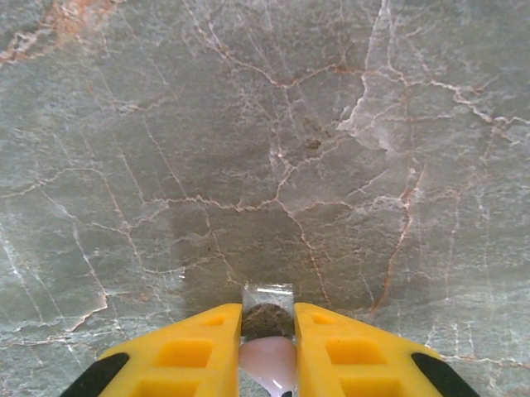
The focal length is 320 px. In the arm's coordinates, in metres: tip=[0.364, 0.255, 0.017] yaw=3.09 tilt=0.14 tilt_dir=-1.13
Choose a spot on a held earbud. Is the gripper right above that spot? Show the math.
Held earbud: pixel (267, 360)
Going straight down, the gripper lands at: (269, 317)
Offset right in the image ~ -0.001 m
Offset up in the image ~ -0.005 m
Image right, in the arm's axes = (cos(yaw), sin(yaw)) = (cos(3.09), sin(3.09)) = (-0.999, 0.052)
Image up, in the arm's axes = (-sin(yaw), cos(yaw)) = (-0.052, -0.999)
Move = offset right * image right + offset up * image up = -0.001 * (-0.999, 0.052) + (-0.005) * (-0.052, -0.999) = (0.001, 0.005) m
Goal = tip + move = (0.364, 0.255) + (0.001, 0.005) = (0.365, 0.260) m
Distance to move = sqrt(0.001**2 + 0.005**2) = 0.005 m
Lined up (within 0.02 m)? 0.005 < 0.02, so yes
